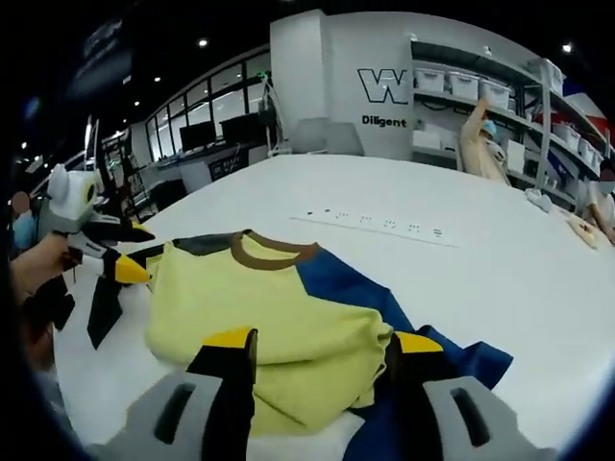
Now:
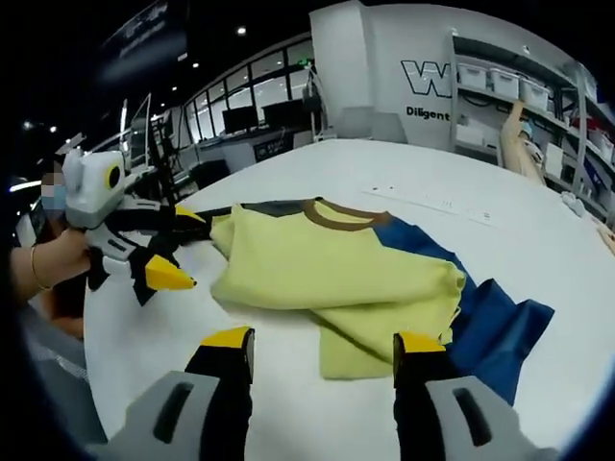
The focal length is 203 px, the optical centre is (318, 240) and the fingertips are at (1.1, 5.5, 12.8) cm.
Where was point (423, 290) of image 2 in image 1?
[343, 346]
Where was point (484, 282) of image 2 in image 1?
[420, 331]
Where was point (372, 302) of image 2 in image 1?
[289, 360]
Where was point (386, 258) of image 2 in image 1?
[307, 304]
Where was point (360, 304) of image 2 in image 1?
[278, 364]
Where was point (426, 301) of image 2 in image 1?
[346, 358]
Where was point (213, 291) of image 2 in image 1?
[146, 340]
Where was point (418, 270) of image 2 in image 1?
[339, 321]
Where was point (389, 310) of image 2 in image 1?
[307, 370]
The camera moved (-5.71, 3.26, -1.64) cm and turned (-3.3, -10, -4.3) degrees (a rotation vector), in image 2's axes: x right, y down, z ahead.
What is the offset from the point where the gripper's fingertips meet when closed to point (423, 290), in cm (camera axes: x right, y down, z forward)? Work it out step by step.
Same point in image 1: (343, 346)
Lens distortion: too large to triangulate
Depth by eye: about 15.7 cm
Right of the camera: about 9.1 cm
Down from the camera: about 4.4 cm
Offset = (right, down, depth) - fingertips = (9.1, 4.4, 15.7) - (1.1, 5.5, 12.8) = (8.0, -1.1, 2.9) cm
Between the fingers? no
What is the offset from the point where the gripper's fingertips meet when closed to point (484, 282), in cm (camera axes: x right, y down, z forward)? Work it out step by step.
Same point in image 1: (420, 331)
Lens distortion: significant, but it mostly cancels in the depth
Without the rotation = (420, 331) rotated by (3.3, 10, 4.3) degrees = (458, 336)
Shift in y = 336 - 282 = 54 px
Pixels from centre = 336 - 240 = 96 px
Depth = (focal length * move down - pixels from centre * move ahead) / shift = (203 * 3.26 - 96 * (-1.64)) / 54 = (661.78 - (-157.44)) / 54 = 819.22 / 54 = 15.2 cm
Right of the camera: about 16.9 cm
Down from the camera: about 4.3 cm
Offset = (right, down, depth) - fingertips = (16.9, 4.3, 15.2) - (1.1, 5.5, 12.8) = (15.8, -1.2, 2.4) cm
Between the fingers? no
